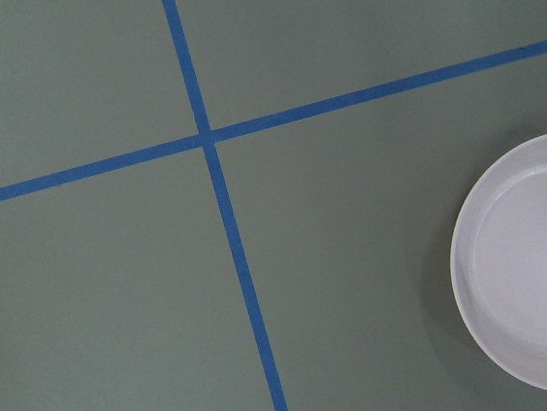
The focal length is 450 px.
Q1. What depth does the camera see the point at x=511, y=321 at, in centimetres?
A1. Roughly 36 cm from the viewpoint.

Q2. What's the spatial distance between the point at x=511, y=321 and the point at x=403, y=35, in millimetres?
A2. ~249 mm

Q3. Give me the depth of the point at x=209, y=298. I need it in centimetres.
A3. It's about 37 cm away.

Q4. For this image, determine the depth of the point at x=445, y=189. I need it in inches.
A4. It's roughly 15 in from the lens.

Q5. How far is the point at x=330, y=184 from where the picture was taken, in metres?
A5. Around 0.37 m.

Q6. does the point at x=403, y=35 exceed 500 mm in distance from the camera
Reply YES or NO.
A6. NO

